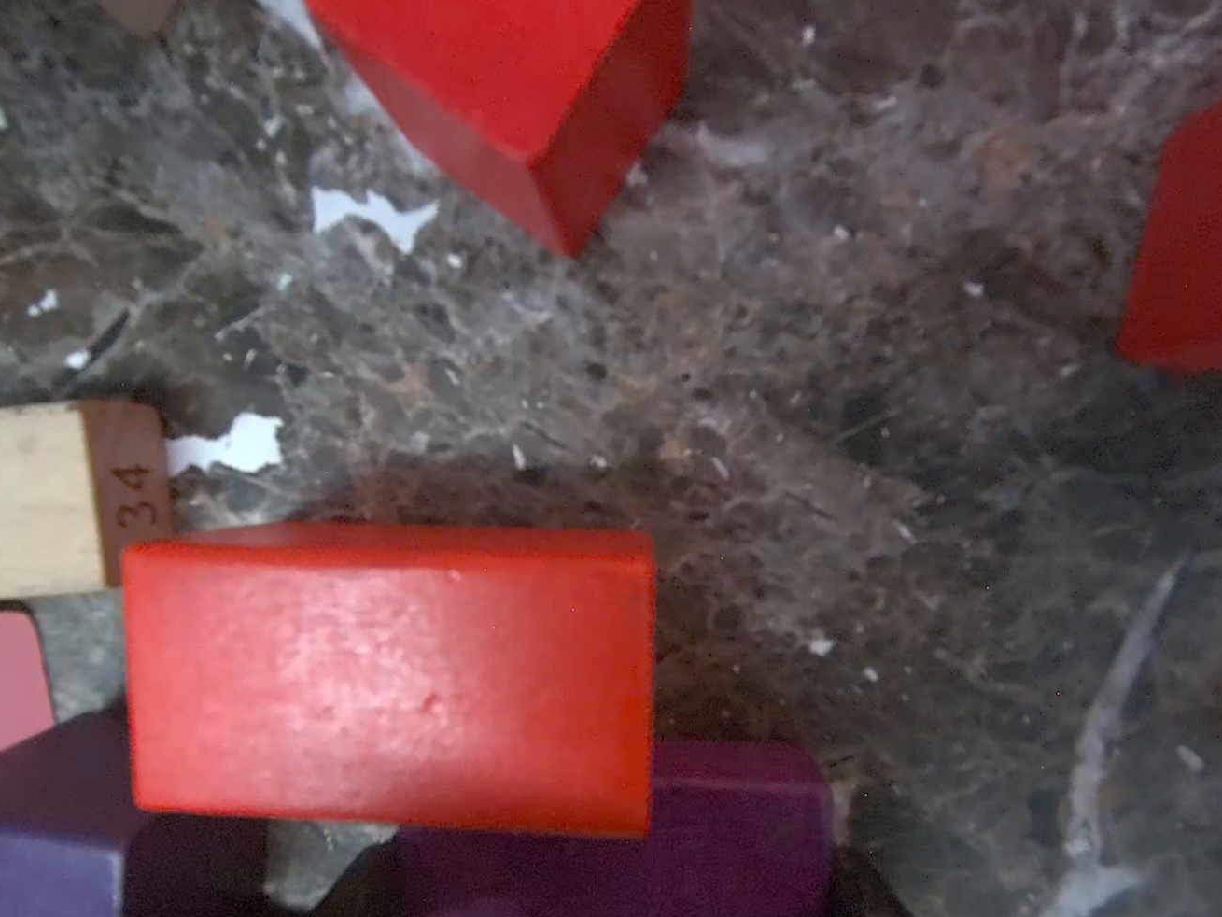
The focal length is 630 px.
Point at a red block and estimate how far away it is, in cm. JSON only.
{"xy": [368, 673], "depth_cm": 6.9}
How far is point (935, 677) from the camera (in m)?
0.094
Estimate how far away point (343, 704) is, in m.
0.069
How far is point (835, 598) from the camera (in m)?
0.094
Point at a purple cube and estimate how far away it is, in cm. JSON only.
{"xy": [692, 910], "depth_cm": 8.5}
